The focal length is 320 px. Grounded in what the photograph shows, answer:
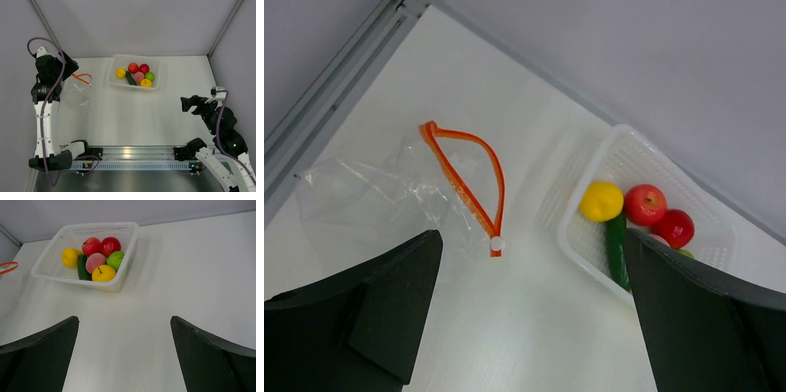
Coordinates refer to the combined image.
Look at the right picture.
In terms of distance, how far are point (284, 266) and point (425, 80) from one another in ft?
1.11

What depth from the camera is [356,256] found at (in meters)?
0.43

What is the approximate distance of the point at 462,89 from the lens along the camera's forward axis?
1.830ft

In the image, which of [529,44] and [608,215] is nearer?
[608,215]

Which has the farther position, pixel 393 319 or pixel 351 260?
pixel 351 260

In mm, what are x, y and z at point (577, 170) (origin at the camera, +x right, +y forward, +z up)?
(94, 618, 49)

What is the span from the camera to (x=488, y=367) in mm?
469

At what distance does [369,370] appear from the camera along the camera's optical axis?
0.09m

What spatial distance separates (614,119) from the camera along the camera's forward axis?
0.69 m

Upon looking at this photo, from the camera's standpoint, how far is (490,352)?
0.48 meters

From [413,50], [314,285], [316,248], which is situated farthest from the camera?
[413,50]

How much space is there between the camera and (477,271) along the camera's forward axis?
1.626ft

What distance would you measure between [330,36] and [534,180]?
1.254 ft

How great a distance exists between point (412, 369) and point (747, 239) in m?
0.89

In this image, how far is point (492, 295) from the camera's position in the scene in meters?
0.50

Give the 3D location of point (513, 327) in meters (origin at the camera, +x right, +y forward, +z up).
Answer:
(-0.025, 0.498, -0.206)

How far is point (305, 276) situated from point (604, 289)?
1.529ft
